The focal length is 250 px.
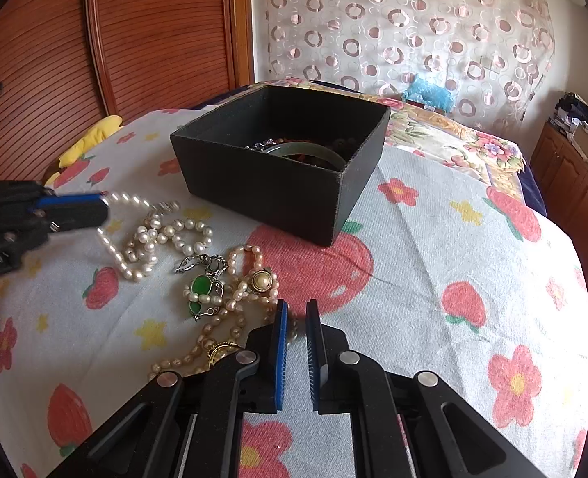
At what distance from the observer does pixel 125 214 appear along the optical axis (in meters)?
0.19

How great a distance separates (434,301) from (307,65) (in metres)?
2.19

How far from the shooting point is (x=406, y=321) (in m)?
0.12

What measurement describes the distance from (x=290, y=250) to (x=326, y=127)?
132 mm

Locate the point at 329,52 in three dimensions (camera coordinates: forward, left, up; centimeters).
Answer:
(158.2, -27.3, 147.6)

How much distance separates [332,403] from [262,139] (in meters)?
0.24

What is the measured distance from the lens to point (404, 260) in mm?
149

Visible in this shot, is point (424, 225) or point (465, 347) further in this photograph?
point (424, 225)

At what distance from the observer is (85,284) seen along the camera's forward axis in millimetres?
138

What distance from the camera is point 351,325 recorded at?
12.4 cm

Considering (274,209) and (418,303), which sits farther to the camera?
(274,209)

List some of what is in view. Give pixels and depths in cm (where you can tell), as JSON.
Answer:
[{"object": "black box", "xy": [282, 175], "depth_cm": 13.1}, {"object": "green bangle", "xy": [311, 152]}, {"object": "white pearl necklace", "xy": [163, 239]}, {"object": "sheet", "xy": [442, 257], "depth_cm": 15.0}]

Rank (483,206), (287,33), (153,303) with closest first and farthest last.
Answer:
(153,303) < (483,206) < (287,33)

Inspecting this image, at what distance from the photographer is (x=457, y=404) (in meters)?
0.05

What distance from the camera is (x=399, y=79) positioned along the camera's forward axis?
4.973 ft

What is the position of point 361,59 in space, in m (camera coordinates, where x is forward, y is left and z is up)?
(1.523, -0.503, 1.371)

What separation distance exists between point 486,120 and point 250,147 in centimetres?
197.6

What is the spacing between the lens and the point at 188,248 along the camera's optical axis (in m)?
0.15
